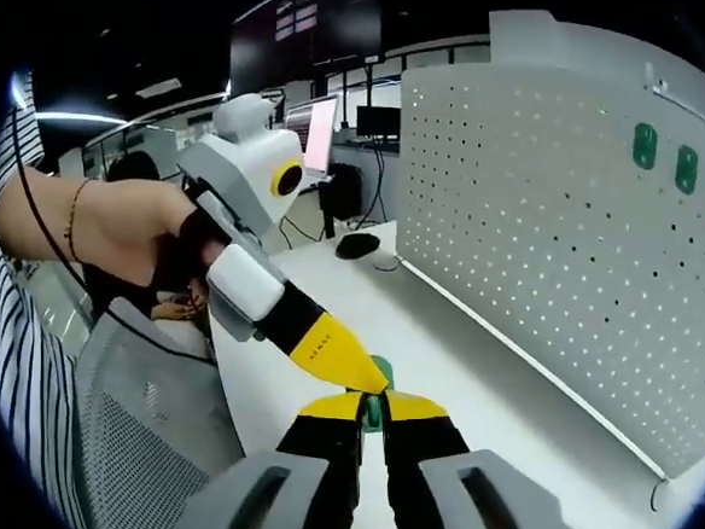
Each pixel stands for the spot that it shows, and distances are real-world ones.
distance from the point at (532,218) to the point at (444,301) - 215mm
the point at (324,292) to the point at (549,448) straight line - 426mm
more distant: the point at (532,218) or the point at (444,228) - the point at (444,228)
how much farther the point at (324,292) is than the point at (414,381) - 161mm
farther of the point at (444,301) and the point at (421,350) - the point at (444,301)
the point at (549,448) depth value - 168mm
